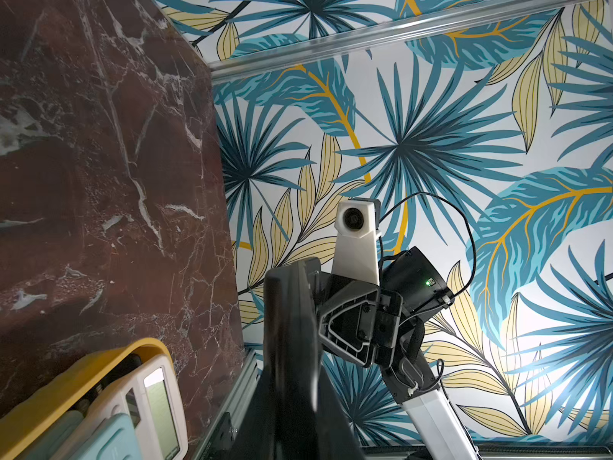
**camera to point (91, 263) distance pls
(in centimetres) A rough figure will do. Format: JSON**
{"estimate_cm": 27}

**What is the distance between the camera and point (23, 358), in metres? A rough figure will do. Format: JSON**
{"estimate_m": 0.20}

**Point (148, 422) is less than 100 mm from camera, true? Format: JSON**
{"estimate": false}

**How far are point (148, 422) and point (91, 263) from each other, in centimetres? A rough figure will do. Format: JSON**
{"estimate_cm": 16}

